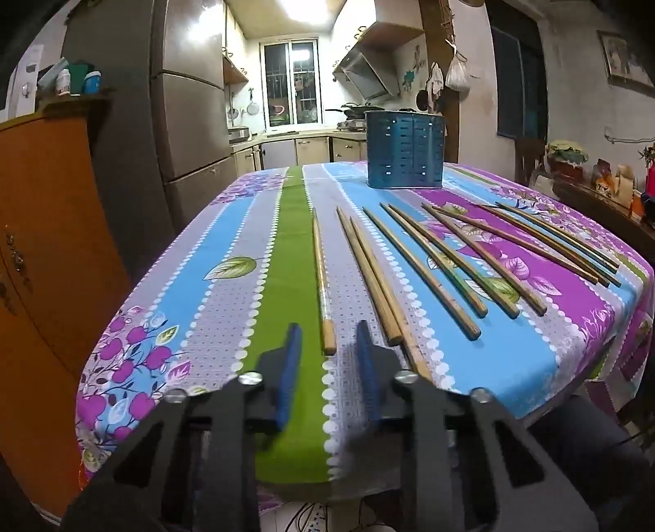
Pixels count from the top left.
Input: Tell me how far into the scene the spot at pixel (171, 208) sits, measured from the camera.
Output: 25.1 in
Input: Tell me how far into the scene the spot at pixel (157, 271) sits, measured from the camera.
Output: 9.0 in
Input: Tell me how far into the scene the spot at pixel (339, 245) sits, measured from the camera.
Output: 9.8 in
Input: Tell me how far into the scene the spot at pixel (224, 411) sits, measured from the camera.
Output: 2.4 in
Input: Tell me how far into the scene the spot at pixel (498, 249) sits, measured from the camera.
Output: 8.8 in
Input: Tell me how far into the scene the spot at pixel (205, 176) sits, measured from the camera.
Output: 30.6 in
